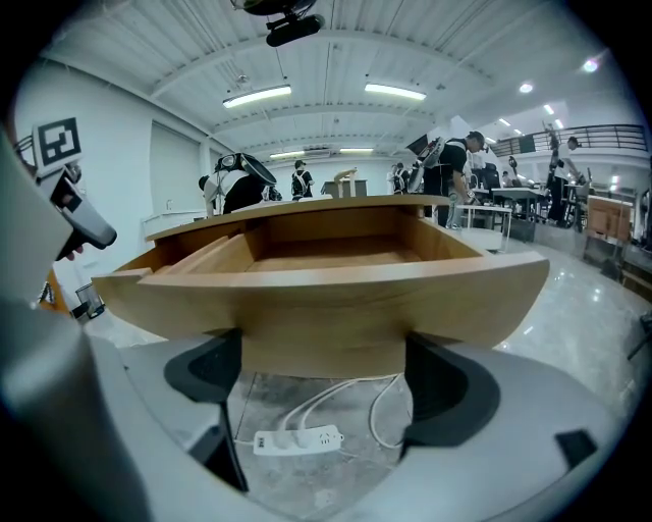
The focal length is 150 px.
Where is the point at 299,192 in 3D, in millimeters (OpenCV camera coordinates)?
(-539, -1432, 3219)

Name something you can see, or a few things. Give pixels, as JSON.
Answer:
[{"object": "white power strip", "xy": [299, 440]}]

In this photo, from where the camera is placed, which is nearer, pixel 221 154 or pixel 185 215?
pixel 185 215

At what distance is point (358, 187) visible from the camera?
1.571m

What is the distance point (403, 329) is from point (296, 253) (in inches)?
10.79

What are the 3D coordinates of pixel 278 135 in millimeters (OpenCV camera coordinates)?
(-1309, -3568, 3717)

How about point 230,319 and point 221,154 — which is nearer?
point 230,319

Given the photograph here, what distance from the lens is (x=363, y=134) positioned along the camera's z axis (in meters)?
4.042

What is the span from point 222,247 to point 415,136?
19.186 feet

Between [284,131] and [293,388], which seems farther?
[284,131]

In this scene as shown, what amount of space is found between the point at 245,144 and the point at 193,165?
196.9 cm

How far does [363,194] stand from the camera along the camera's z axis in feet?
5.226

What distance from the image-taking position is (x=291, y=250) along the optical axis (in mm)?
344

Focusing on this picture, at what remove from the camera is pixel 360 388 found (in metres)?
0.324

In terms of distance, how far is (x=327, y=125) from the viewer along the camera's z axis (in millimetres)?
3509

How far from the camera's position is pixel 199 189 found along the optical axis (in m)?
2.848

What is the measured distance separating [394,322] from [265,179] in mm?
1536

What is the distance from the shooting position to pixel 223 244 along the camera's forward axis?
0.727 feet
